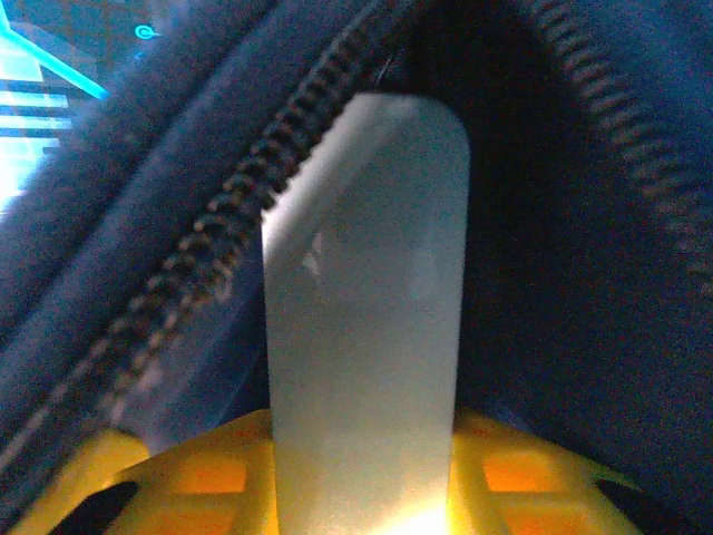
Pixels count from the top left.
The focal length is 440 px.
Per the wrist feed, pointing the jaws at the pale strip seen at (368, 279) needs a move up.
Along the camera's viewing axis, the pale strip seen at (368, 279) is 0.064 meters out.
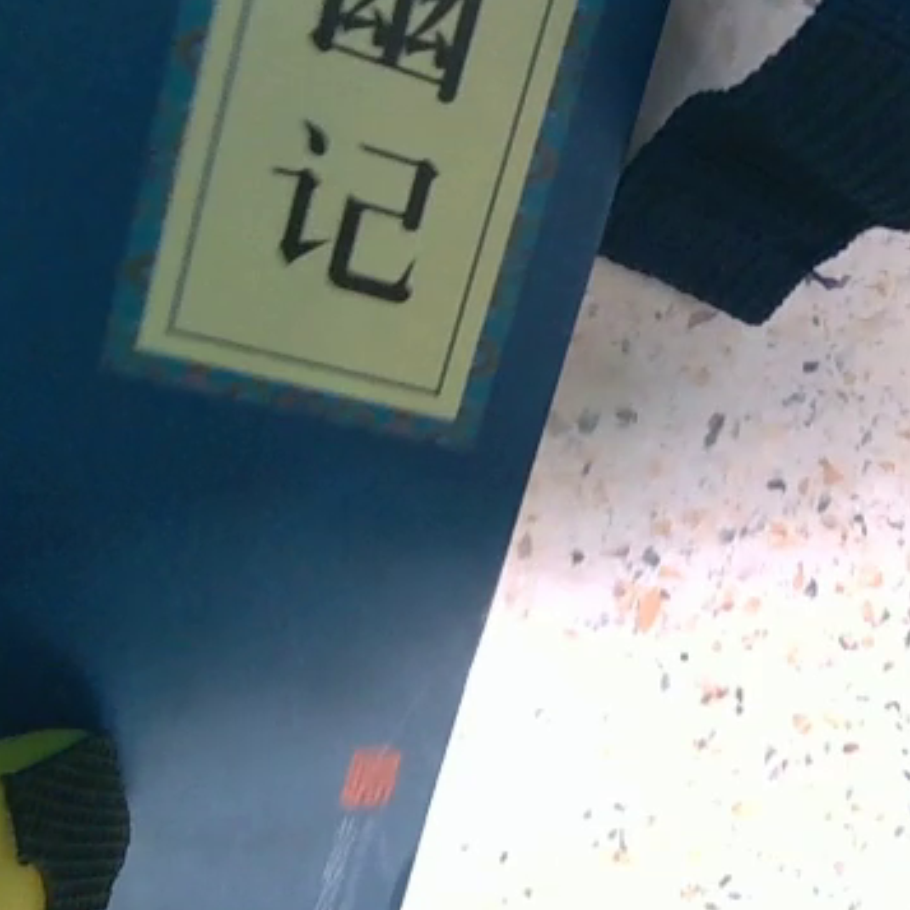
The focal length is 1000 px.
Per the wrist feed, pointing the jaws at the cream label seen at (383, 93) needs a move up.
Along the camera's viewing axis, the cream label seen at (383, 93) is 0.089 meters out.
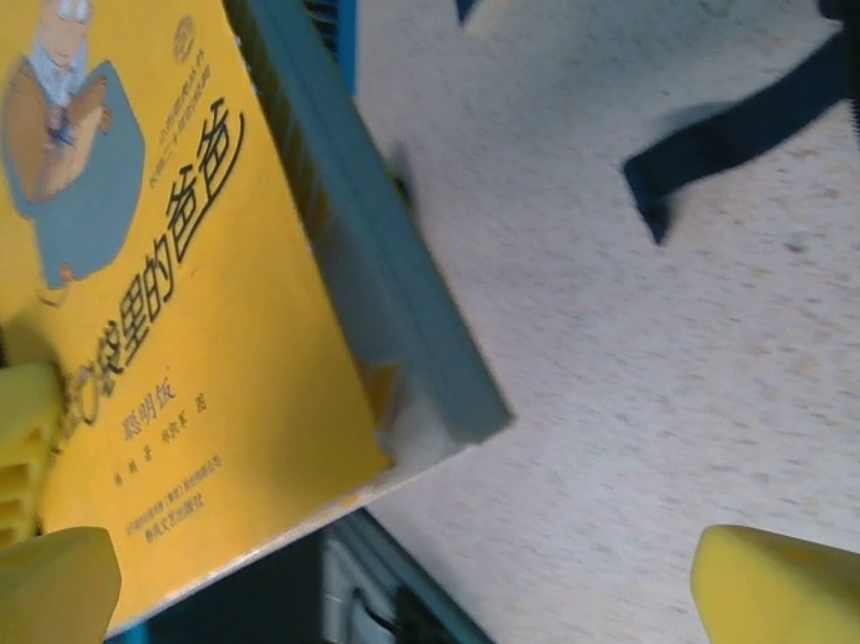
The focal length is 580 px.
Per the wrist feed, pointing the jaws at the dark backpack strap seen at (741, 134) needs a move up.
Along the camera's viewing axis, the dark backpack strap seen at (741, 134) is 0.232 meters out.
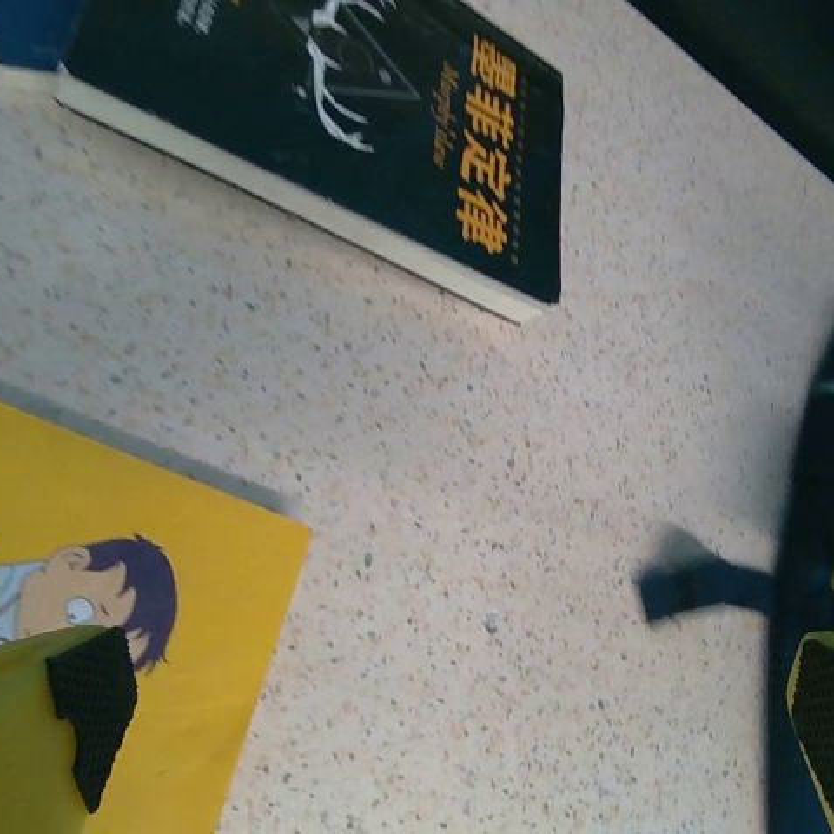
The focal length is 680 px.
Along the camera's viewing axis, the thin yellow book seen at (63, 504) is 0.191 meters out.
